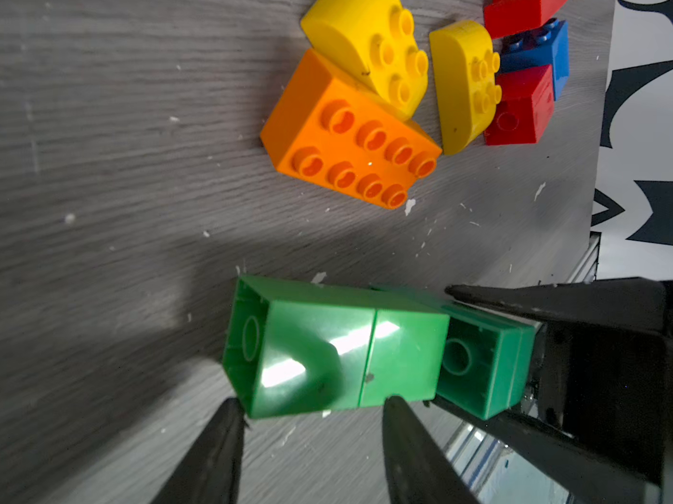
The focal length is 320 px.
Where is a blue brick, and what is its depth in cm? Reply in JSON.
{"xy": [535, 48], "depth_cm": 21.1}
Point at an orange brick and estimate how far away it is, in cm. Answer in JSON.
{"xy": [336, 140], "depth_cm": 10.1}
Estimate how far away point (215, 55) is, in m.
0.097
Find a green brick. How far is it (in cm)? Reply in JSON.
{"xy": [323, 346], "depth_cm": 9.6}
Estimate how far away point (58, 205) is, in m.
0.078
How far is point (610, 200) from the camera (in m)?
0.560
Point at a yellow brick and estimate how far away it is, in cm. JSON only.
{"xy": [358, 26], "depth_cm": 11.1}
